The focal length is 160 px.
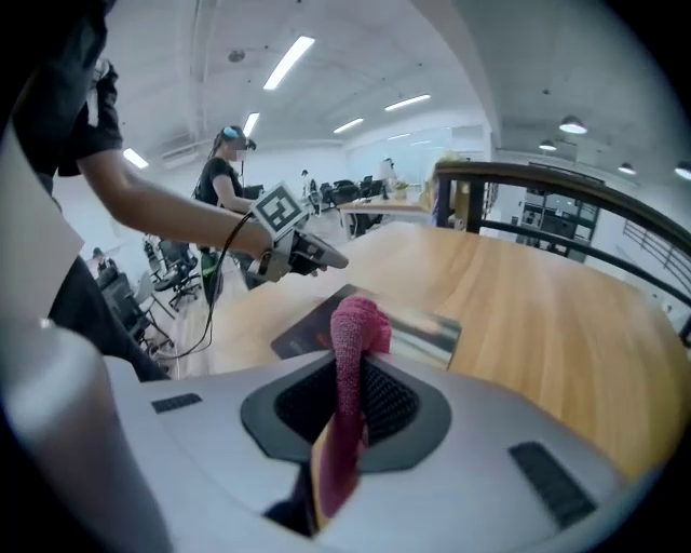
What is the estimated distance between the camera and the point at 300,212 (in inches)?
9.30

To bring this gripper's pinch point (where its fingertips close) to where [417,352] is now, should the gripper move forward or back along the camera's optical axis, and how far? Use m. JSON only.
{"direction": "forward", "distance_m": 0.091}

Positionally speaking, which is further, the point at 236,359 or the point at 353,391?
the point at 236,359

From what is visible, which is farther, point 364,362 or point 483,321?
point 483,321

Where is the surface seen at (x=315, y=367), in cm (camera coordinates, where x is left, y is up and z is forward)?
(1.9, -5.3, 8.0)

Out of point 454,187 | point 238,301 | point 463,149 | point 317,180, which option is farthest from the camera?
point 317,180

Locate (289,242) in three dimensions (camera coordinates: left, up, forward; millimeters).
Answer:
(95, 45, 245)

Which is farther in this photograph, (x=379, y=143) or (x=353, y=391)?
(x=379, y=143)

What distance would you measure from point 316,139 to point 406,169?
324.8cm

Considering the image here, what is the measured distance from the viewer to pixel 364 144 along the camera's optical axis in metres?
4.74

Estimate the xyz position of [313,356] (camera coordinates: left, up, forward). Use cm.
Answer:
(2.3, -5.4, 9.4)

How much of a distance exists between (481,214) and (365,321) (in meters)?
0.74

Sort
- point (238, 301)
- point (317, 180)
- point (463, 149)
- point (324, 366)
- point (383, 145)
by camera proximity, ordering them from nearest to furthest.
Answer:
point (324, 366), point (238, 301), point (463, 149), point (383, 145), point (317, 180)

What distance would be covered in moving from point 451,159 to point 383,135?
17.387ft

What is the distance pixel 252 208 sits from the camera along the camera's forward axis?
21.3 cm

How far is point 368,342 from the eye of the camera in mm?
106

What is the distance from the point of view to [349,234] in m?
1.78

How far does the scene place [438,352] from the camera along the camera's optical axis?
19.0cm

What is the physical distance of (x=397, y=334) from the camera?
230mm

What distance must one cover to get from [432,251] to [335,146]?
6564 millimetres

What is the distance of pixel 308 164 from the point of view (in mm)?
4950

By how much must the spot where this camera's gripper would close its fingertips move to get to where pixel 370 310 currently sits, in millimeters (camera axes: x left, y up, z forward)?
(-21, 26, 5)

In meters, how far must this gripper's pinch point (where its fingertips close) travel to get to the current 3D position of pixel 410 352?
0.14

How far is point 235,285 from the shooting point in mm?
2146

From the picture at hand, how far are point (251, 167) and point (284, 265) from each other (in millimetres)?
5584

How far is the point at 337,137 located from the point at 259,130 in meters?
2.73

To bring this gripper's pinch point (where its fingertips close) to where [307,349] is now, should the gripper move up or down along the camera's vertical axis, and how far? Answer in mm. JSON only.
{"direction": "down", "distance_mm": 66}
